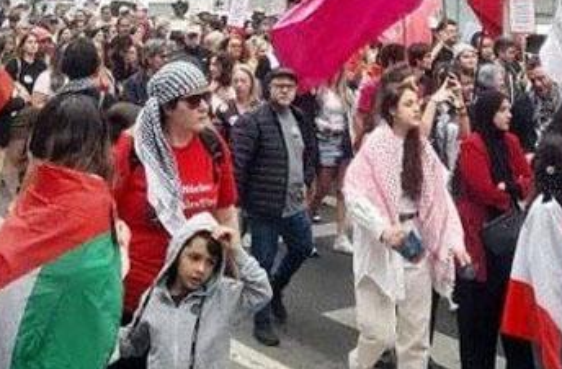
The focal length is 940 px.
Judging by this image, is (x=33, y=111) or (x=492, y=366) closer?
(x=492, y=366)

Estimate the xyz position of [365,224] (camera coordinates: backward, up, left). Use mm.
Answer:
(-4698, -199, -421)

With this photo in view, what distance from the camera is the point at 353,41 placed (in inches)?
263

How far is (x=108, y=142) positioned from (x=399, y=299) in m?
2.04

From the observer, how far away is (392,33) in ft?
31.8

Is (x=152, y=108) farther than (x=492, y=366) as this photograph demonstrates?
No

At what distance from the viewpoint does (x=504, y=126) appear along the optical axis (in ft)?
17.6

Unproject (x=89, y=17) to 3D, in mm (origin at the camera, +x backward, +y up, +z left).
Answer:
(-18699, 3336, 3819)

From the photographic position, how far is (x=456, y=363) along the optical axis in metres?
5.93

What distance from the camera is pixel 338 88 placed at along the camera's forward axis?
900 centimetres

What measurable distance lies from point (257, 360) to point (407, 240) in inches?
54.7

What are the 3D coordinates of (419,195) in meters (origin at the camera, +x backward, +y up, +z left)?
(-4.92, -0.06, -0.73)

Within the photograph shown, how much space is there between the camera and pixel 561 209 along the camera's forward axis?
13.5 ft

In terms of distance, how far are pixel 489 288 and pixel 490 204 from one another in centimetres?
48

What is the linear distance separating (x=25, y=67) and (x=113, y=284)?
7143 millimetres

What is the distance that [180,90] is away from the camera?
380cm

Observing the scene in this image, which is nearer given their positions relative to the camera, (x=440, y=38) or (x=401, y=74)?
(x=401, y=74)

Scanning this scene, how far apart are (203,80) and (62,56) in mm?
2919

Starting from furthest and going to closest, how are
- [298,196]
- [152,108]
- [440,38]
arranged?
[440,38]
[298,196]
[152,108]

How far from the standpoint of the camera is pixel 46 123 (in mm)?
3116

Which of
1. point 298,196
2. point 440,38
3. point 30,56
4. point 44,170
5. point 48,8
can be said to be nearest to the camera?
point 44,170

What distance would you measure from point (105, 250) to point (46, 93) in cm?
567

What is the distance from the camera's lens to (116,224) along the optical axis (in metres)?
3.15
